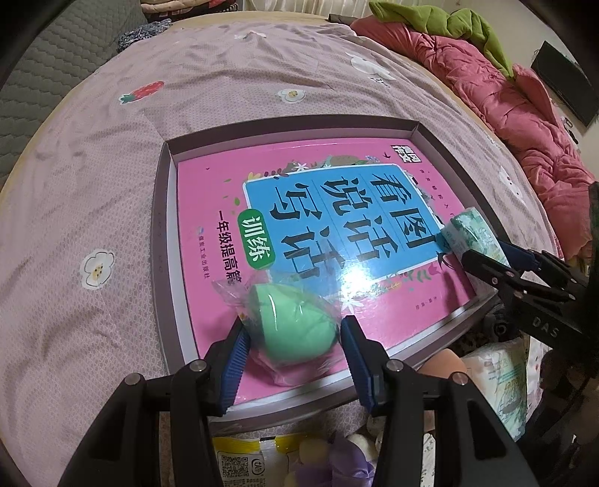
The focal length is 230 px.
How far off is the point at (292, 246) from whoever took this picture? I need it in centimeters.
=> 16.2 centimeters
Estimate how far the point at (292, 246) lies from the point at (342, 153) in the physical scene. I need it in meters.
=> 0.123 meters
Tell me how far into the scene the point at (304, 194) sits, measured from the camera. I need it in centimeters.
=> 18.3 centimeters
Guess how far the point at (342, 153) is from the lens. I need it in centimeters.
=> 21.4 centimeters
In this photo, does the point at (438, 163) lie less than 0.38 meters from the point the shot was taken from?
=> yes
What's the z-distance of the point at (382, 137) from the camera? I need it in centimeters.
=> 23.8 centimeters
